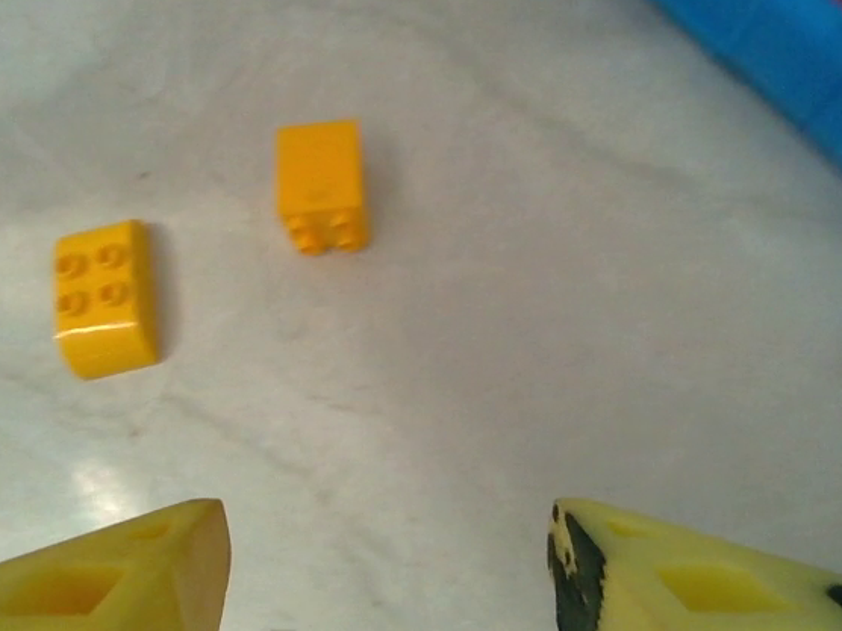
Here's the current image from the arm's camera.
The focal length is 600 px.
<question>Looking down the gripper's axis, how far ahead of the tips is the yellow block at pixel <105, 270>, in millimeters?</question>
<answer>143 millimeters</answer>
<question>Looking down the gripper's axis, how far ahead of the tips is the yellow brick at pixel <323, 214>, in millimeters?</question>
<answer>143 millimeters</answer>
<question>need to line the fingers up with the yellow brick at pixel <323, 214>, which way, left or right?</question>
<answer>Left</answer>
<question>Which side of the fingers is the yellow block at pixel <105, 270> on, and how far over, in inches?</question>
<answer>4.3 inches left</answer>
